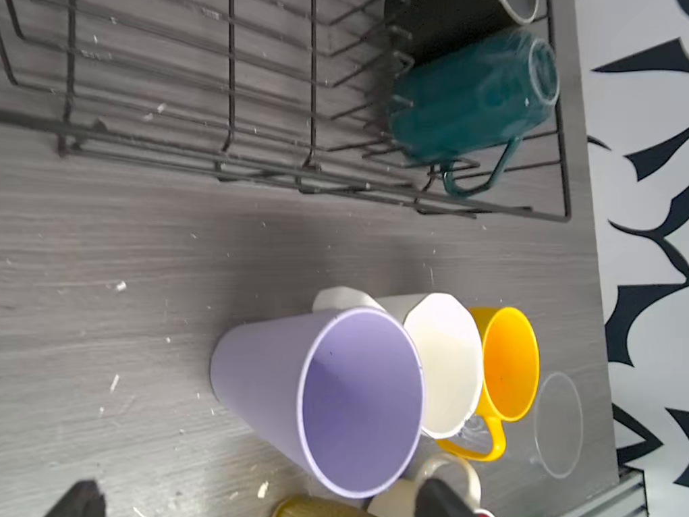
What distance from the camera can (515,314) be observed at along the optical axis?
406 millimetres

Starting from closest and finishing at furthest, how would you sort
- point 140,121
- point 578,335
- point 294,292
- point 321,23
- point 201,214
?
point 140,121 → point 201,214 → point 294,292 → point 321,23 → point 578,335

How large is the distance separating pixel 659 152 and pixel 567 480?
0.478m

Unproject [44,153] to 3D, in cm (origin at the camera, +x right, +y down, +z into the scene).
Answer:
(-17.5, -5.8, 23.4)

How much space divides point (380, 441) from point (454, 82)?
262 mm

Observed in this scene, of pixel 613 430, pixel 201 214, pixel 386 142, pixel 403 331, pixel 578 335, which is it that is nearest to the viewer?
pixel 403 331

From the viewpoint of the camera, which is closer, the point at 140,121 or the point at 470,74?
the point at 140,121

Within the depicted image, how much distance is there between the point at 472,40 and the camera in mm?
401

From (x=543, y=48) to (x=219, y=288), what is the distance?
0.292m

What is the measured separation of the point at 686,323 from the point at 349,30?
0.642 meters

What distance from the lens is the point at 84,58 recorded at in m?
0.253

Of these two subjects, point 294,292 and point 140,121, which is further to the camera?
point 294,292

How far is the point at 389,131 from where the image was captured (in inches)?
17.88

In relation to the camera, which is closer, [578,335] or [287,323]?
[287,323]

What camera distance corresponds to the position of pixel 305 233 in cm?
37.5

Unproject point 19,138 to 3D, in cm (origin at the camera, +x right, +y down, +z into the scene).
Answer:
(-18.4, -6.5, 22.4)

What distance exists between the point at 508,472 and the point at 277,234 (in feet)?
1.275

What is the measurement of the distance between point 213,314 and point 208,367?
35 millimetres

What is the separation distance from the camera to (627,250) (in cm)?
81.2

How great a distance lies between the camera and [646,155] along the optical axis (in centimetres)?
80.4

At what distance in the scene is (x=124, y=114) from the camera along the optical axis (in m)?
0.270

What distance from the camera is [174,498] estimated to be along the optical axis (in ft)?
0.909

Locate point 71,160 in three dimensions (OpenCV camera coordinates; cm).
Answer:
(-16.5, -5.6, 24.4)
